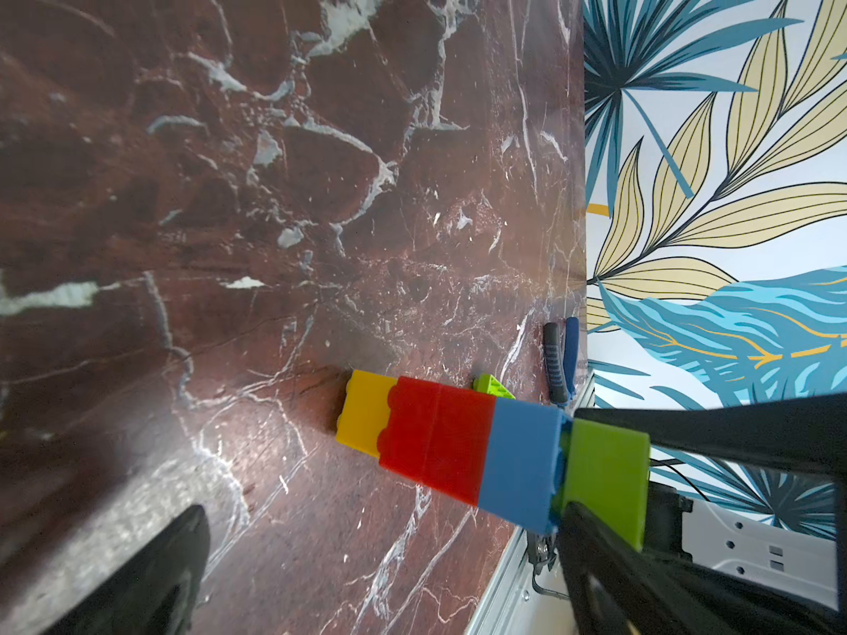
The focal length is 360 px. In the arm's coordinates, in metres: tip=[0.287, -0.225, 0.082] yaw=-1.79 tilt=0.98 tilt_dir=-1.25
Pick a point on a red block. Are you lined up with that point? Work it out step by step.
Red block: at (453, 444)
Going straight down, the gripper lands at: (247, 456)
Error right in the picture ≈ 0.032 m
Error up in the picture ≈ 0.010 m
Picture right, in the arm's axes = (cos(yaw), sin(yaw)) = (cos(-1.79), sin(-1.79)) = (-0.217, -0.976)
Picture up, in the arm's axes = (-sin(yaw), cos(yaw)) = (0.976, -0.217)
Move = error right × picture right + error up × picture up = 0.032 × (-0.217, -0.976) + 0.010 × (0.976, -0.217) = (0.003, -0.033) m
Goal = tip + move = (0.287, -0.225) + (0.003, -0.033) = (0.290, -0.258) m
Length of the move = √(0.003² + (-0.033)²) = 0.033 m
Lined up (within 0.02 m)? 0.033 ≥ 0.02, so no
